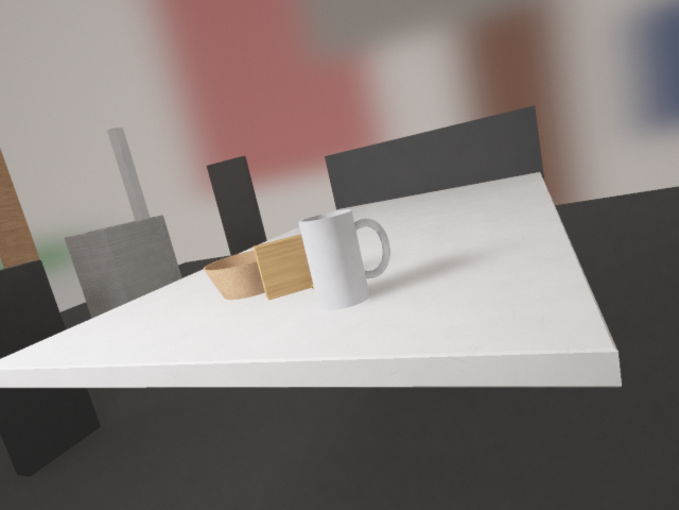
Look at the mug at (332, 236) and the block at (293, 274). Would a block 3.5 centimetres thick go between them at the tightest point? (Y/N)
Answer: Y
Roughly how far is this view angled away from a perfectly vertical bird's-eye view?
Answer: 79 degrees
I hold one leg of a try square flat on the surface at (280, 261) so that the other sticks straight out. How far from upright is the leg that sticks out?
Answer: 90 degrees
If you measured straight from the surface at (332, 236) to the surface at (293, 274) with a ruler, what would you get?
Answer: 15.6 centimetres
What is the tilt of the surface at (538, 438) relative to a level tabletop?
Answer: 0 degrees
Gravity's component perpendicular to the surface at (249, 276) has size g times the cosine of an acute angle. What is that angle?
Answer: 71 degrees
